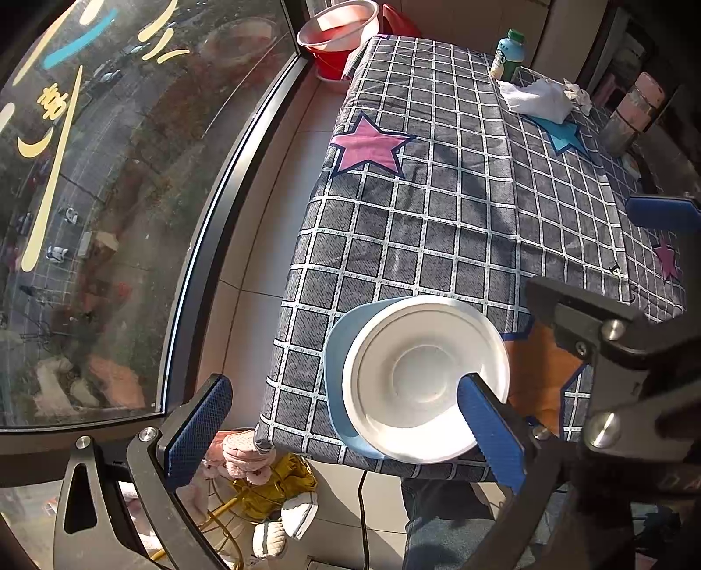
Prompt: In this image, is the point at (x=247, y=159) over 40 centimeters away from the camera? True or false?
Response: True.

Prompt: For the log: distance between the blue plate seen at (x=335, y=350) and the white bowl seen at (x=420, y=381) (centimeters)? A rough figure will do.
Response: 8 centimeters.

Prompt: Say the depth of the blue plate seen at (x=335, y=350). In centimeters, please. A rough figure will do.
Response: 24 centimeters.

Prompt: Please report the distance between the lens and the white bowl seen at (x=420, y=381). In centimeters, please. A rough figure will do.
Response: 23 centimeters.

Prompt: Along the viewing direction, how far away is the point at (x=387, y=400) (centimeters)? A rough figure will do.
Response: 23 centimeters.

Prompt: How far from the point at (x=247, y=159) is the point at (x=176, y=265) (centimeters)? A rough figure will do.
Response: 41 centimeters.

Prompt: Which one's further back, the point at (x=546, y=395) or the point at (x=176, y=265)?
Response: The point at (x=176, y=265).

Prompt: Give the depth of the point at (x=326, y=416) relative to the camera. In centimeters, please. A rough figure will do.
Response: 26 centimeters.

